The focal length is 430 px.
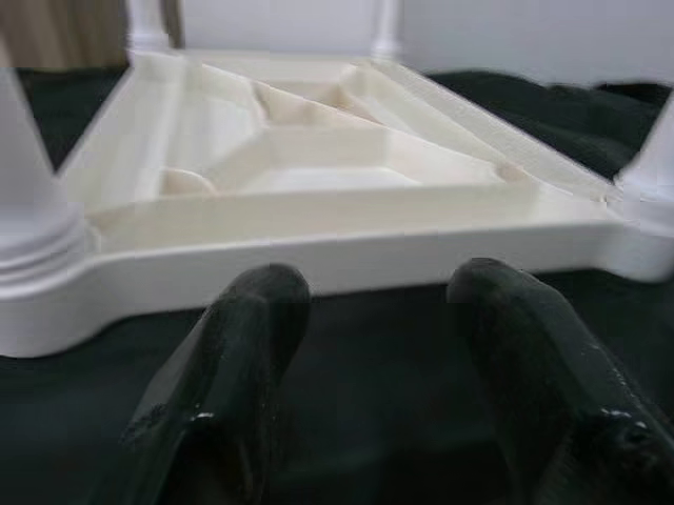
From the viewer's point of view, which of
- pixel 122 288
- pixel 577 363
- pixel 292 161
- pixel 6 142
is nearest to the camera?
pixel 577 363

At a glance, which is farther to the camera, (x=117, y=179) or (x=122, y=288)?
(x=117, y=179)

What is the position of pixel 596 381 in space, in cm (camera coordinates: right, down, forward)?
(3.4, 1.8, 5.8)

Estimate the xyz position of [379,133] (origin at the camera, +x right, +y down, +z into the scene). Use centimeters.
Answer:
(3.0, -9.5, 35.7)

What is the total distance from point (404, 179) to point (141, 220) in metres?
0.21

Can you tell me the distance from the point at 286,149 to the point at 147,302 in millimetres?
192

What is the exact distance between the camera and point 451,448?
0.513 ft

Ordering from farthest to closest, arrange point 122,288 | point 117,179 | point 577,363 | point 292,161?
point 292,161 > point 117,179 > point 122,288 > point 577,363

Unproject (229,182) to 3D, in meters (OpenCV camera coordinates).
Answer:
(-0.077, -0.044, 0.290)

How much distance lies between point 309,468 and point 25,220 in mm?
130

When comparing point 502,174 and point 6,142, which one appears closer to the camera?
point 6,142

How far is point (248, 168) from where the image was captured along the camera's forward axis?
311 mm

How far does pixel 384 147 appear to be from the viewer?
361mm

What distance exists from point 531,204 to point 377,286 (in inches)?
5.15

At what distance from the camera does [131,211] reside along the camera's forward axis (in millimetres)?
209

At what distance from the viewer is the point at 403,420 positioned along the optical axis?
0.16 m

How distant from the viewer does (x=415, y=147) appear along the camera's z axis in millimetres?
345

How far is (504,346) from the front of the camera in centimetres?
7.5

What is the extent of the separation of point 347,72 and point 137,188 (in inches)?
15.87

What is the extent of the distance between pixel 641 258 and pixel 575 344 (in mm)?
231

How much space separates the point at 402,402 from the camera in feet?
0.55

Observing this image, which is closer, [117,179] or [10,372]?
[10,372]

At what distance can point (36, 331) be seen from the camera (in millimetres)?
156
